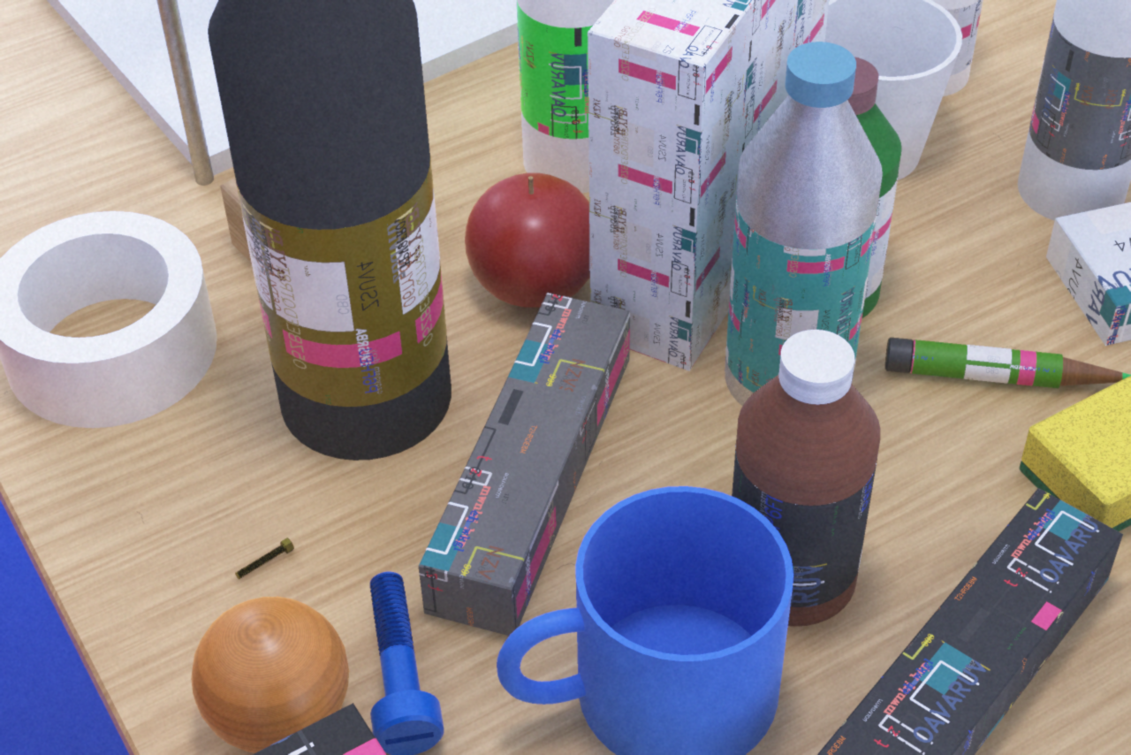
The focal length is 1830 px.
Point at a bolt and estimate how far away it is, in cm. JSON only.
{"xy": [404, 699], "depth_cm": 78.0}
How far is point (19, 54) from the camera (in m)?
1.141
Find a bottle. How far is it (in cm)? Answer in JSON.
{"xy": [801, 220], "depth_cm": 82.4}
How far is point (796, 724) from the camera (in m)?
0.804
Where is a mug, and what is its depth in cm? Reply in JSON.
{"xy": [672, 602], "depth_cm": 84.2}
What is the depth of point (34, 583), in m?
1.662
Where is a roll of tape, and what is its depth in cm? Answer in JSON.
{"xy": [117, 361], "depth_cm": 89.8}
